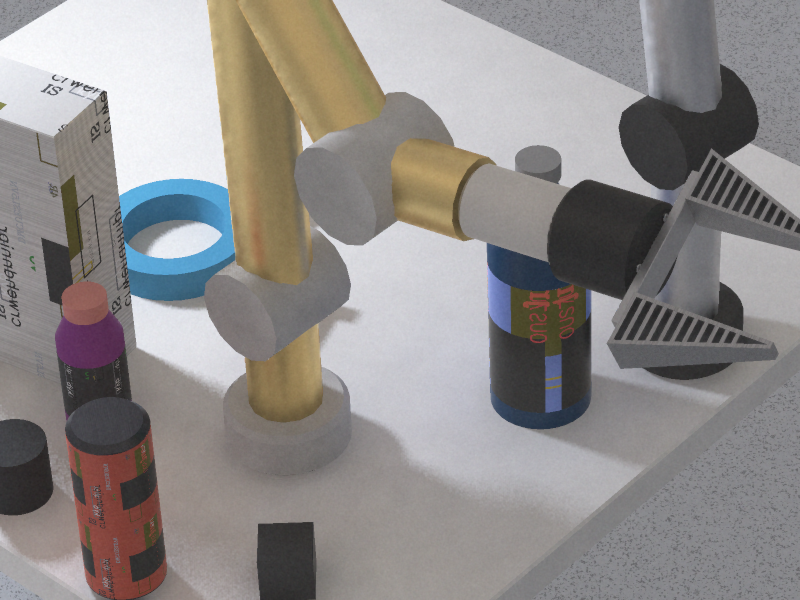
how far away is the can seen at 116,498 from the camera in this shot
I'd estimate 6.4 feet.
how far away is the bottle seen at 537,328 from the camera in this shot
I'd estimate 6.8 feet.
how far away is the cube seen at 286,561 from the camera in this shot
I'd estimate 6.5 feet.
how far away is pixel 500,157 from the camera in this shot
I'd estimate 7.8 feet.
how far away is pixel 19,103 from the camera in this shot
I'd estimate 6.8 feet.
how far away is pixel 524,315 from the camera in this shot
I'd estimate 6.8 feet.
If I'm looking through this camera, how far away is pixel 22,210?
Around 6.9 feet.
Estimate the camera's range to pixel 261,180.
It's roughly 6.5 feet from the lens.
